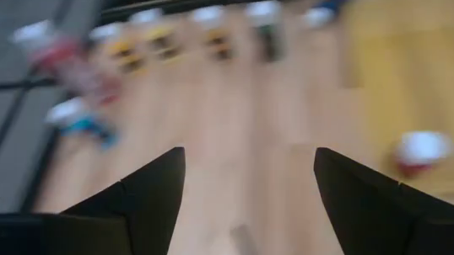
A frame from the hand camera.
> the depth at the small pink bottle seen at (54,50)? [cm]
about 37.1 centimetres
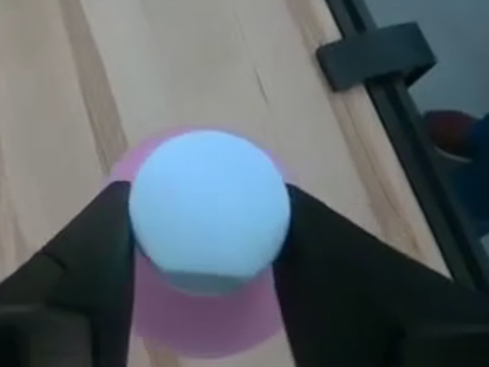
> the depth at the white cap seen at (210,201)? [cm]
about 9.1 centimetres
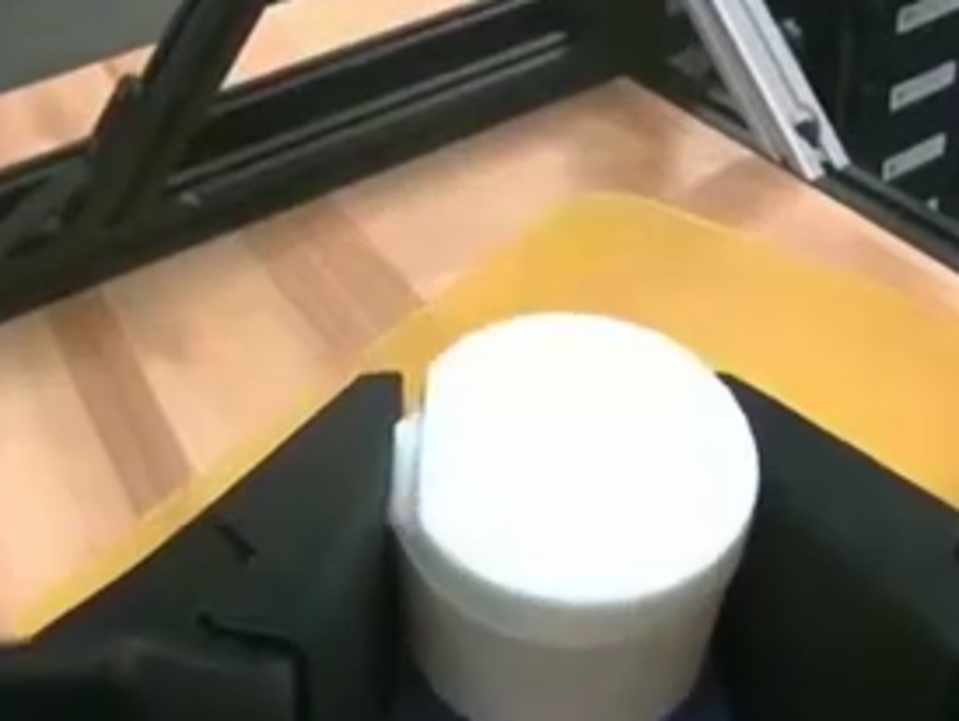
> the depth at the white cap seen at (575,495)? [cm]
about 8.2 centimetres
